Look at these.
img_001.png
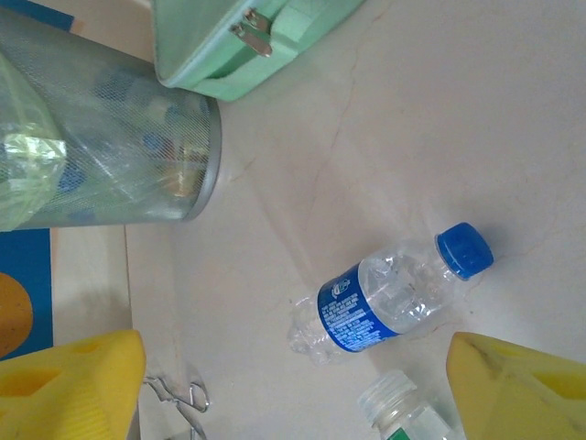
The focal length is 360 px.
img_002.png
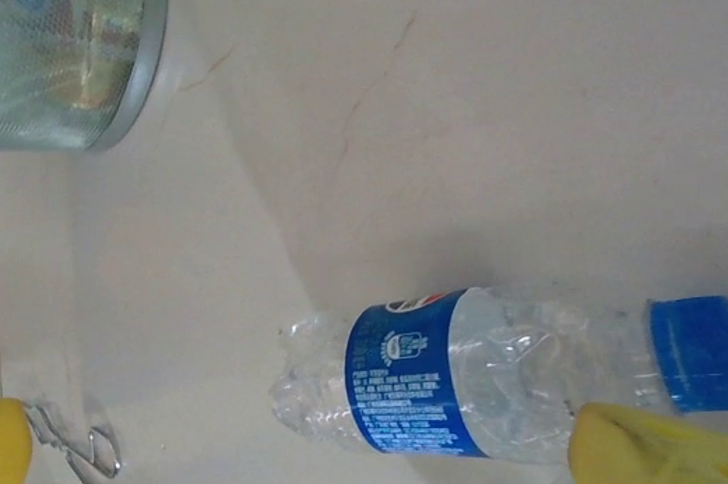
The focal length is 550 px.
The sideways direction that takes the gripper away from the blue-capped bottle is left.
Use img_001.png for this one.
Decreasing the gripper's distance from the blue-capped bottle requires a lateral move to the right.
